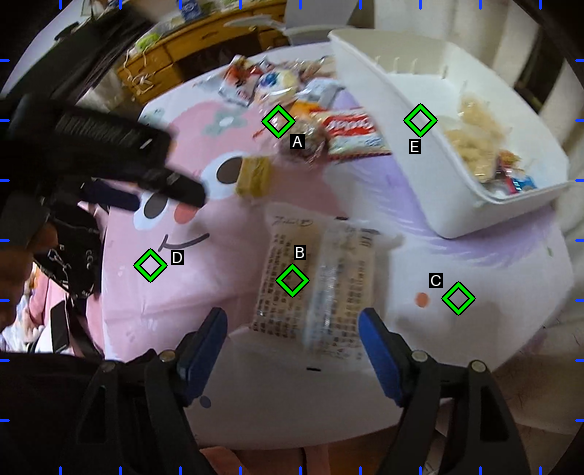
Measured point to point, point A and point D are 222 mm apart.
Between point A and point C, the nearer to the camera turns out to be point C.
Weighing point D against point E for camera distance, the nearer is point E.
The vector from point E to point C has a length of 152 mm.
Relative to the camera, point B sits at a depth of 141 mm.
